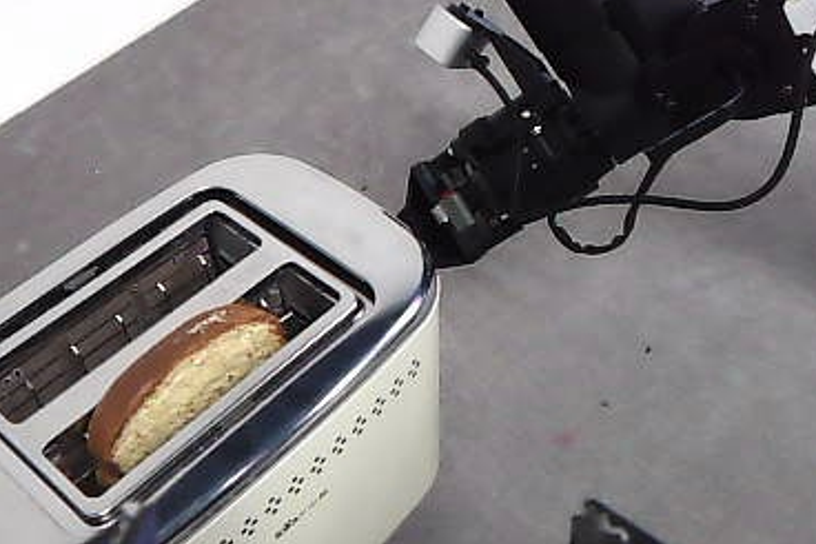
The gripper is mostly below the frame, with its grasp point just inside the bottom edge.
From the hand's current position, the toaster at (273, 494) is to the left.
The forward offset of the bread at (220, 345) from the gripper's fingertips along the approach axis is 27.8 cm.
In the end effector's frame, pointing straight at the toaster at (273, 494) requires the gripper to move down.
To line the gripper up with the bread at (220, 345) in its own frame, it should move 6.1 cm left and 8.0 cm down.
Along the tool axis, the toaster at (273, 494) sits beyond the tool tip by 25.2 cm.
